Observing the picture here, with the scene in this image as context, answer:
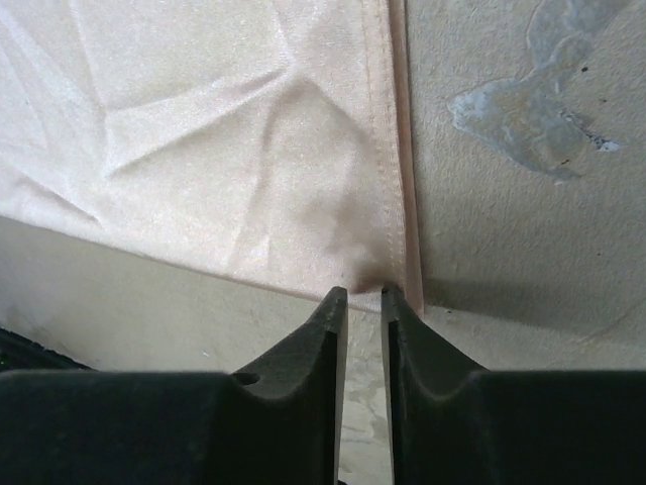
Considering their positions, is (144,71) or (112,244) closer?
(144,71)

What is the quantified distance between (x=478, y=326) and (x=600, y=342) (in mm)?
36

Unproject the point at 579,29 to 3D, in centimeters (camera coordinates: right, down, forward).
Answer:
(5.0, -4.2, 8.1)

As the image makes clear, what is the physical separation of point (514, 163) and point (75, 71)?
0.523 ft

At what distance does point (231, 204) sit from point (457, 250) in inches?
3.45

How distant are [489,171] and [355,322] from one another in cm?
8.8

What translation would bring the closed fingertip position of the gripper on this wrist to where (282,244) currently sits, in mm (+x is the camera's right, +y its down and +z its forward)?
(-29, -17, 19)

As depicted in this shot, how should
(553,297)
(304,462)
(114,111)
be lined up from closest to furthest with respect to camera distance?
(304,462) < (553,297) < (114,111)

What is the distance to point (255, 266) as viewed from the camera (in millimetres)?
185

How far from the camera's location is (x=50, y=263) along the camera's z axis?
0.308 meters

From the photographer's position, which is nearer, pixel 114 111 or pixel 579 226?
pixel 579 226

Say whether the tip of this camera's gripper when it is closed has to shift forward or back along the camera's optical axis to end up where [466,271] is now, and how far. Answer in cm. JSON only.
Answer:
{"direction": "back", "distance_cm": 1.9}

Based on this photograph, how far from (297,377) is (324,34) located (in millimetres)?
83

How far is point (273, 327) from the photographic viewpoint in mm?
209

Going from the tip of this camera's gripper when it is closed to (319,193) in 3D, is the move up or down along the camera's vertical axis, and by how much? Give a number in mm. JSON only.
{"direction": "up", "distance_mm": 33}

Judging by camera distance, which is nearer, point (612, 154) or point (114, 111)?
point (612, 154)

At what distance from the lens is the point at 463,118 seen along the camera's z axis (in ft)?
0.339

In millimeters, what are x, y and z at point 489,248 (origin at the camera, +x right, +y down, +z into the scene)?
(47, 2, 121)

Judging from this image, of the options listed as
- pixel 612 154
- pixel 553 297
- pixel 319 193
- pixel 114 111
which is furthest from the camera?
pixel 114 111

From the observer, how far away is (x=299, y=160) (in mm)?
138

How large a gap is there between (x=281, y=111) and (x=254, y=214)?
0.153 feet

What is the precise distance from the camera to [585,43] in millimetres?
81

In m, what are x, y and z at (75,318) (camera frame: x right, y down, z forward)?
(-0.190, 0.059, 0.357)

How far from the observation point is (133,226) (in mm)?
219

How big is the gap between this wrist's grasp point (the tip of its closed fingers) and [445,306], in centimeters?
2.8

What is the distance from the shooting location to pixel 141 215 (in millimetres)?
210

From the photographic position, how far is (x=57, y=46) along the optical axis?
168 millimetres
